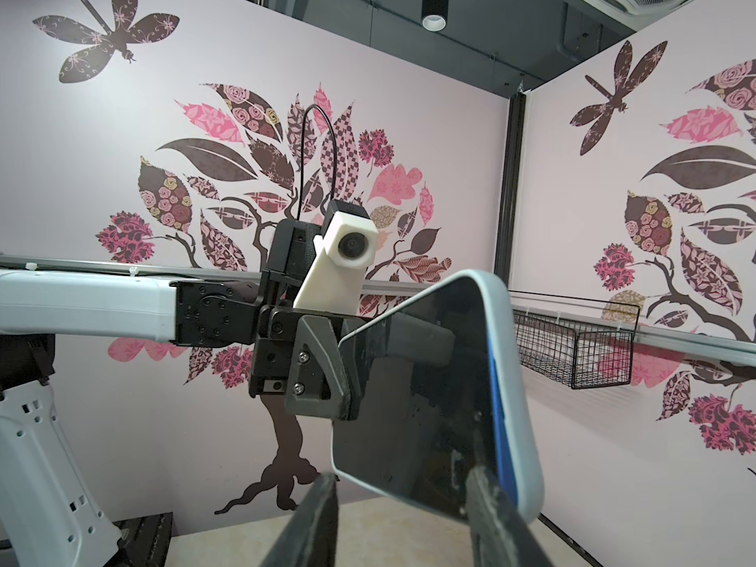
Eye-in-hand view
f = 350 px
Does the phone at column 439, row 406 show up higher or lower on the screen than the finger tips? higher
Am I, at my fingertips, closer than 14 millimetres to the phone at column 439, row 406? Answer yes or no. no
